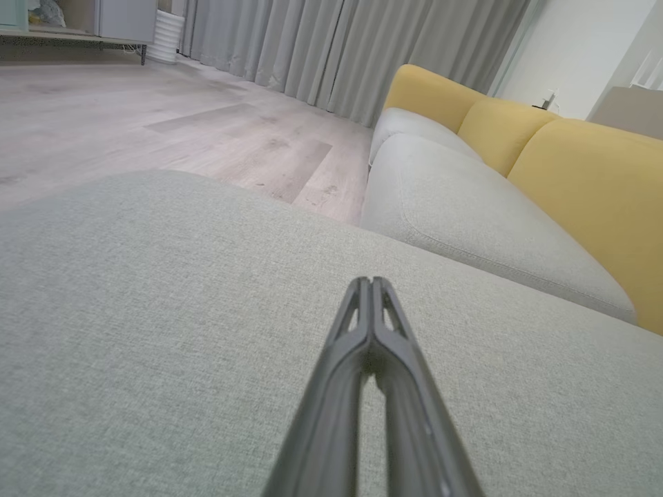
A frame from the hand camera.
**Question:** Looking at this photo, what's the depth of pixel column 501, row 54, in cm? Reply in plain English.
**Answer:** The camera is separated from pixel column 501, row 54 by 309.5 cm.

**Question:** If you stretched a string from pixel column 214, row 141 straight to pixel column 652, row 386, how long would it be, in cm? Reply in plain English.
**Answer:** The distance from pixel column 214, row 141 to pixel column 652, row 386 is 172.0 cm.

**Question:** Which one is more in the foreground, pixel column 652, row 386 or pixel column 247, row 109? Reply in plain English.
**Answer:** Pixel column 652, row 386 and pixel column 247, row 109 differ in depth, and the closer of them is pixel column 652, row 386.

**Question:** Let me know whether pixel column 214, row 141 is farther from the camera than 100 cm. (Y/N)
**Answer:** Y

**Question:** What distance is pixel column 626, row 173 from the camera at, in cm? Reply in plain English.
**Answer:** The picture puts pixel column 626, row 173 at a depth of 82.4 cm.

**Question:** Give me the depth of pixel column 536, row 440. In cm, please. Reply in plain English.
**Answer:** Relative to the camera, pixel column 536, row 440 sits at a depth of 19.6 cm.

